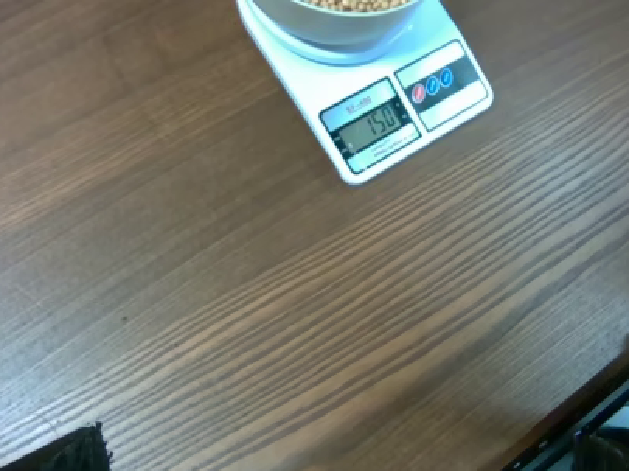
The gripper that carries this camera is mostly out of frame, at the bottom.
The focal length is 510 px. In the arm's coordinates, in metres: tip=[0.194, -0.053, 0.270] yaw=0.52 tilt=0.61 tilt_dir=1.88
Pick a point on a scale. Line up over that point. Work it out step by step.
Scale: pixel (385, 95)
Spot straight below the gripper: (294, 378)
Gap right in the picture ≈ 0.065 m
Gap up in the picture ≈ 0.220 m
Picture right, in the arm's axes = (cos(yaw), sin(yaw)) = (cos(0.52), sin(0.52)) = (0.868, 0.497)
Picture up, in the arm's axes = (-sin(yaw), cos(yaw)) = (-0.497, 0.868)
Move = gap right × picture right + gap up × picture up = 0.065 × (0.868, 0.497) + 0.220 × (-0.497, 0.868) = (-0.053, 0.223) m
Goal = tip + move = (0.194, -0.053) + (-0.053, 0.223) = (0.141, 0.170) m
Length of the move = √((-0.053)² + 0.223²) = 0.229 m
Lined up to begin with (within 0.02 m)? 0.229 ≥ 0.02, so no
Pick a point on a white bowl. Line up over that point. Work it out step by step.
White bowl: pixel (323, 25)
Spot straight below the gripper: (294, 378)
Gap right in the picture ≈ 0.009 m
Gap up in the picture ≈ 0.227 m
Picture right, in the arm's axes = (cos(yaw), sin(yaw)) = (cos(0.52), sin(0.52)) = (0.868, 0.497)
Picture up, in the arm's axes = (-sin(yaw), cos(yaw)) = (-0.497, 0.868)
Move = gap right × picture right + gap up × picture up = 0.009 × (0.868, 0.497) + 0.227 × (-0.497, 0.868) = (-0.105, 0.202) m
Goal = tip + move = (0.194, -0.053) + (-0.105, 0.202) = (0.089, 0.149) m
Length of the move = √((-0.105)² + 0.202²) = 0.228 m
Lined up to begin with (within 0.02 m)? 0.228 ≥ 0.02, so no
